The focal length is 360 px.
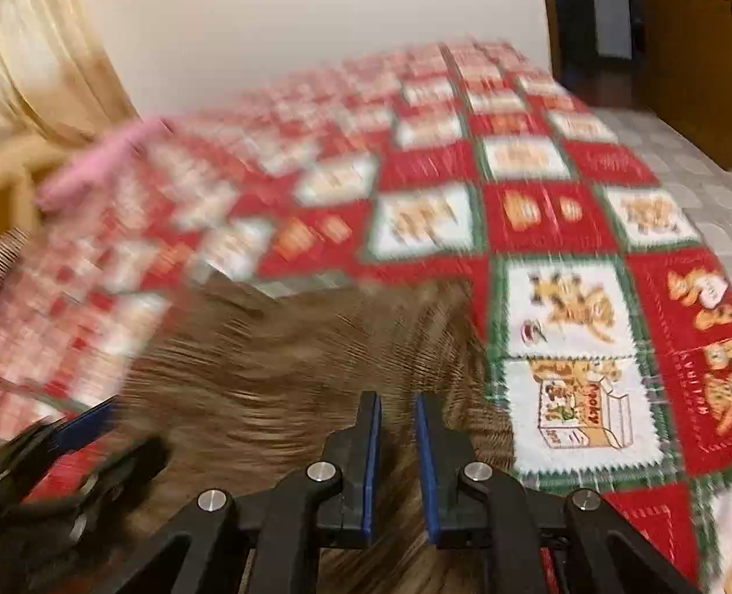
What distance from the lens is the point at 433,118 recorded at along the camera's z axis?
0.409 m

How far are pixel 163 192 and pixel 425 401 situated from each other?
62.1 centimetres

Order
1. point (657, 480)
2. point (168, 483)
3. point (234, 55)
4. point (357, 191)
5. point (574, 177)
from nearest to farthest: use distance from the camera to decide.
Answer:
point (657, 480) < point (168, 483) < point (574, 177) < point (357, 191) < point (234, 55)

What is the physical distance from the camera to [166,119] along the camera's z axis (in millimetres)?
1448

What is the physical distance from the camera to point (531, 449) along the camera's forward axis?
13.3 centimetres

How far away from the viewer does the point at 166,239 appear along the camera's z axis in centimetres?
39.8

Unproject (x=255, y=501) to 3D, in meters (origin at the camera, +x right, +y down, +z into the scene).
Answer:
(-0.027, 0.048, 0.071)

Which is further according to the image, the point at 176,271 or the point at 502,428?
the point at 176,271

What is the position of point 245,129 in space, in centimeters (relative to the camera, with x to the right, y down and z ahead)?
(-26.1, -35.5, 66.4)

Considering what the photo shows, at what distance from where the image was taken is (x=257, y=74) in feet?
5.503

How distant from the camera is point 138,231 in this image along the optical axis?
461 mm

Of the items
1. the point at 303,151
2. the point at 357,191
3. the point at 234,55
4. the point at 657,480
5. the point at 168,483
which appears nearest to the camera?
the point at 657,480

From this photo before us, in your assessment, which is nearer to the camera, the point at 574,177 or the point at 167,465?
the point at 167,465

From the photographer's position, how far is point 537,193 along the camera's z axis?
254mm

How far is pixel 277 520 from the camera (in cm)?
6.1

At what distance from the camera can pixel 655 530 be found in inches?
3.35

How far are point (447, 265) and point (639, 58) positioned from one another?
161.79 inches

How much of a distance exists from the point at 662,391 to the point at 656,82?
8.473 feet

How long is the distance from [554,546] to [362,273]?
0.207 metres

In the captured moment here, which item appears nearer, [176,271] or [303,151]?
[176,271]

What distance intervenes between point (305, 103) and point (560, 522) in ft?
2.612

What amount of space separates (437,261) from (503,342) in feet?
0.253

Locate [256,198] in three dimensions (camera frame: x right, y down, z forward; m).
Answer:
(-0.129, -0.115, 0.389)
